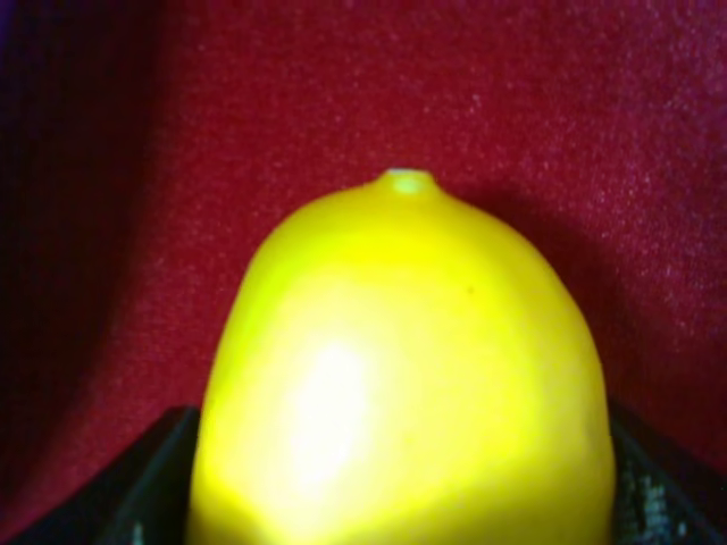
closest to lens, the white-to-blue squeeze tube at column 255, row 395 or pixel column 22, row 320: not visible
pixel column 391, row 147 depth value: 0.13 metres
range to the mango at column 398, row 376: 0.08 metres
